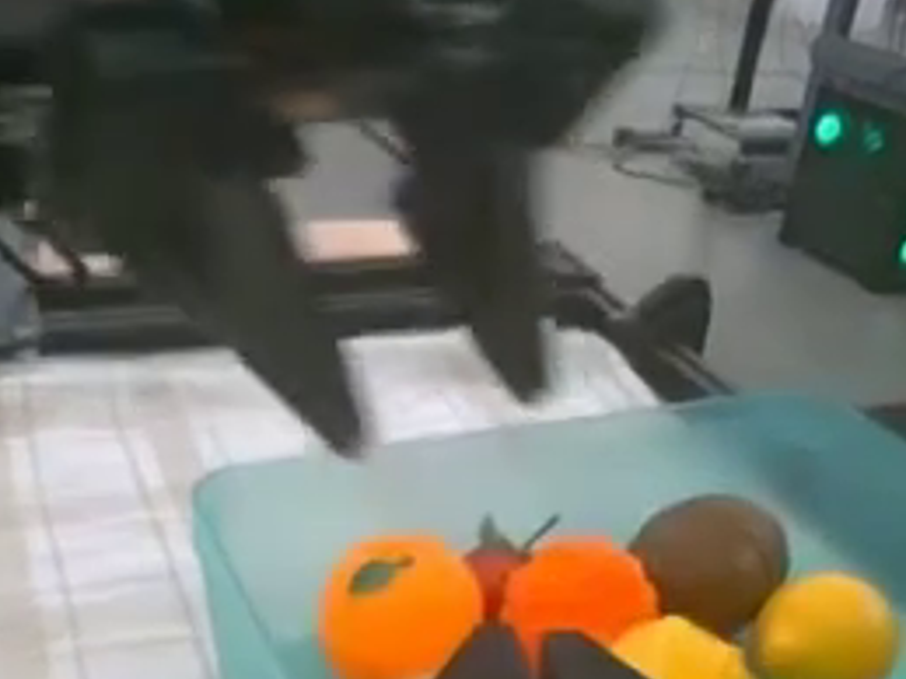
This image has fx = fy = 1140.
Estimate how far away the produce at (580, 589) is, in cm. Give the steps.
Physical size ≈ 4.8 cm
Edges: (504, 593), (651, 586)
Size in pixels = sqrt((651 - 504)^2 + (593 - 586)^2) = 147 px
Distance from the camera = focal length * physical size / size in pixels = 1140 * 4.8 / 147 = 37.2 cm
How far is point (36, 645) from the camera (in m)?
0.379
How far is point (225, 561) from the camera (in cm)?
31.5
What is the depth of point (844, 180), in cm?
340.8
